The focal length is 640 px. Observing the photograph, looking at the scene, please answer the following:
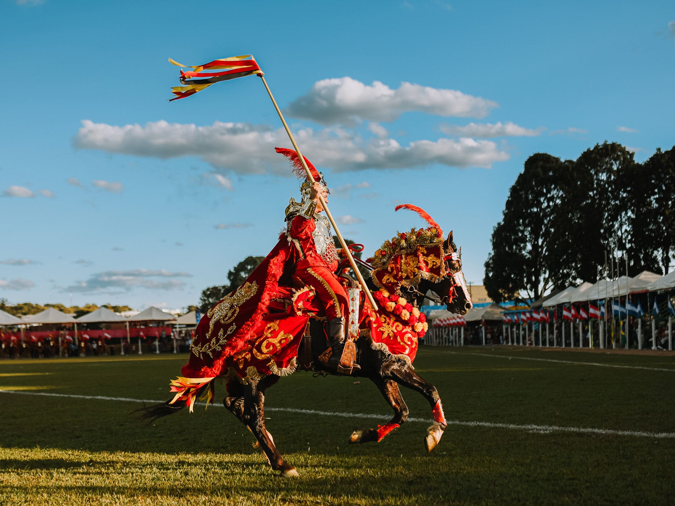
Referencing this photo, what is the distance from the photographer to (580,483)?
17.5 ft

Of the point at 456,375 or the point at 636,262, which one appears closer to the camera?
the point at 456,375

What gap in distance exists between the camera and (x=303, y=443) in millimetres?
7766

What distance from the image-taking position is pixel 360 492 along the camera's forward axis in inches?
210

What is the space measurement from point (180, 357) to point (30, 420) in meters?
27.9

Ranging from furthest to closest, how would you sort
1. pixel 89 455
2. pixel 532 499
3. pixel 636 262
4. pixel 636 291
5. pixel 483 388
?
1. pixel 636 262
2. pixel 636 291
3. pixel 483 388
4. pixel 89 455
5. pixel 532 499

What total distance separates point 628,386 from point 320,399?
5973mm

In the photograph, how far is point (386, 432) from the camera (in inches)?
264

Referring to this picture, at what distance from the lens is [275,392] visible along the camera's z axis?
48.2ft

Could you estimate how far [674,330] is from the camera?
91.9ft

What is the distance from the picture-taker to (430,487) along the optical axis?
5.41m

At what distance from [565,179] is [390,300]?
167 feet

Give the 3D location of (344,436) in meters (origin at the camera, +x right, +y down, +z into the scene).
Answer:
(0.08, 2.33, 8.10)

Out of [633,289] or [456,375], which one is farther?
[633,289]

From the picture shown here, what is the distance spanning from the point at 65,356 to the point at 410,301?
52.1 meters

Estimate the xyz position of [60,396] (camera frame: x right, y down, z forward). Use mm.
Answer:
(-6634, 3437, 15160)

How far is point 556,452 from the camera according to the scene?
6.55 metres

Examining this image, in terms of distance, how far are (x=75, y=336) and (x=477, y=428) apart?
5242 cm

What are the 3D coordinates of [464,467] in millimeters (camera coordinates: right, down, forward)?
(1209, 2040, 6085)

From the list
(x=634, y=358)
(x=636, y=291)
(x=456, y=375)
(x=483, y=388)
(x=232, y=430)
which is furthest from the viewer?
(x=636, y=291)

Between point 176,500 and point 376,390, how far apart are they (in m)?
8.98

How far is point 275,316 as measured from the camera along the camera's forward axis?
6445 millimetres
